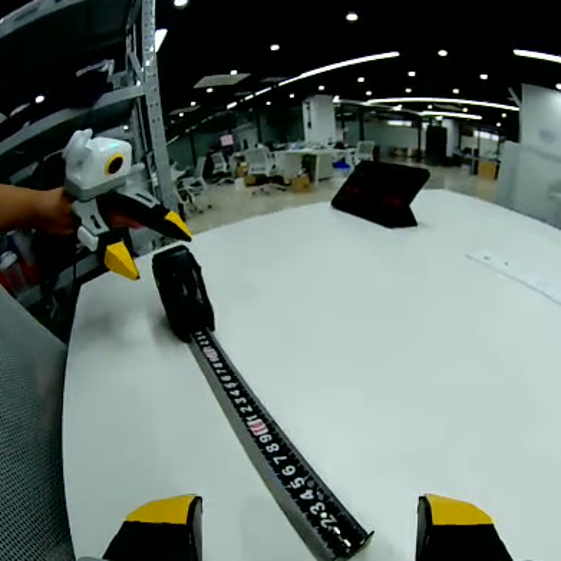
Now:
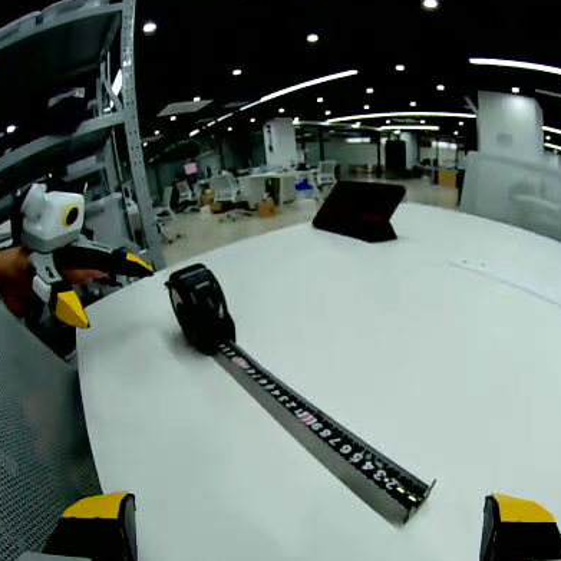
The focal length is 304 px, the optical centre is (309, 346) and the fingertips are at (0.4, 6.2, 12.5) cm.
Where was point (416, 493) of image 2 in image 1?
[352, 537]
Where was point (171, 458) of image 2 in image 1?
[123, 450]
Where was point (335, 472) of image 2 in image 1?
[273, 494]
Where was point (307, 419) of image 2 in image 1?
[258, 429]
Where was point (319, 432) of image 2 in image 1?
[266, 446]
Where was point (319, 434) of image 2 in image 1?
[265, 448]
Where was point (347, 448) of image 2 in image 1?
[291, 469]
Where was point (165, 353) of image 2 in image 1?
[146, 336]
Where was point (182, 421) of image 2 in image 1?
[142, 411]
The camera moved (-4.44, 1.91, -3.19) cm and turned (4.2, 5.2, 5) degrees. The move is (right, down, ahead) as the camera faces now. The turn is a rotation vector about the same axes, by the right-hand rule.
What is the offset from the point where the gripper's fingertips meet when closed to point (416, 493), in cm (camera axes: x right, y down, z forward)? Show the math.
Match in image 1: (352, 537)
Lens distortion: too large to triangulate
Depth ≈ 15.7 cm
Right of the camera ≈ 6.3 cm
Down from the camera ≈ 8.6 cm
Offset = (right, down, depth) − fingertips = (6.3, 8.6, 15.7) − (0.4, 6.2, 12.5) = (5.9, 2.4, 3.2) cm
Between the fingers? no
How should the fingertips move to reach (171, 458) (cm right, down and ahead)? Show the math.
Match in image 1: (123, 450)
Lens distortion: too large to triangulate
Depth ≈ 20.2 cm
Right of the camera ≈ -10.4 cm
Down from the camera ≈ 8.4 cm
Offset = (right, down, depth) − fingertips = (-10.4, 8.4, 20.2) − (0.4, 6.2, 12.5) = (-10.8, 2.2, 7.7) cm
Between the fingers? no
